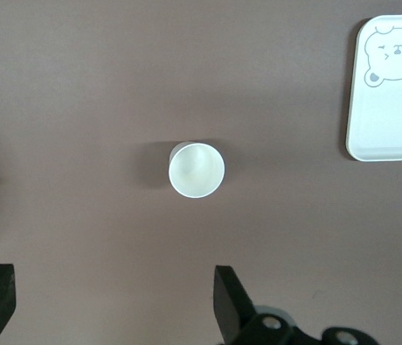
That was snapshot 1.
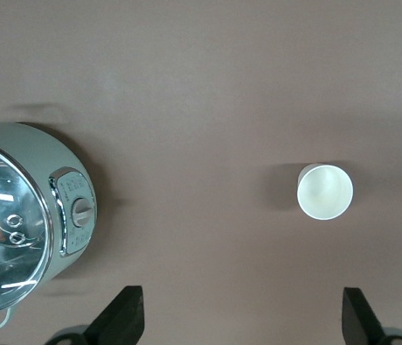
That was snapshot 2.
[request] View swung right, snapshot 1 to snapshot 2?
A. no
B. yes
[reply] A
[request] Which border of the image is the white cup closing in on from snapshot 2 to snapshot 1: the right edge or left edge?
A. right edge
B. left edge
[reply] B
